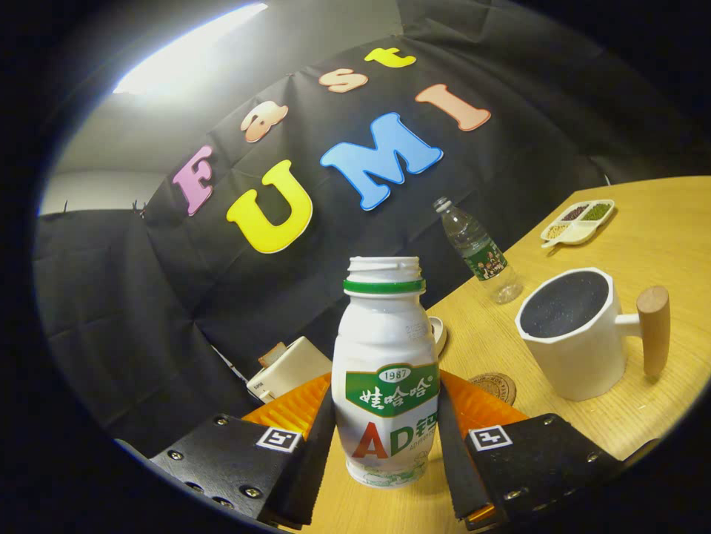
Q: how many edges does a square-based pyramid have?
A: Eight edges
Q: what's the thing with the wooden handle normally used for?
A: It's a mug, normally used for drinking hot drinks like coffee or tea.
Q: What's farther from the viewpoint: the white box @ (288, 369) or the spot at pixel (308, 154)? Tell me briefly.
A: I'd go with the spot at pixel (308, 154).
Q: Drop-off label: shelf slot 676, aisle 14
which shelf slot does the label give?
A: The label gives shelf slot 676.
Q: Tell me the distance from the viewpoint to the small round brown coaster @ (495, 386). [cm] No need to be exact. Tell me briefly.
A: The small round brown coaster @ (495, 386) sits about 18 cm away.
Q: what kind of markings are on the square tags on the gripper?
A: They have black and white blocky patterns, like fiducial markers.
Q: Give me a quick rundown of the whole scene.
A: A gripper with orange fingers holds a white bottle with a green label above a light wood table. A white mug, a clear plastic bottle and a small divided dish sit on the table to the right. Behind it, colorful letters are stuck on a black cloth backdrop.
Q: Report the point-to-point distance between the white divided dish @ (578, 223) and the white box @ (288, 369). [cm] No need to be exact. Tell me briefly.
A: Close to 66 cm.
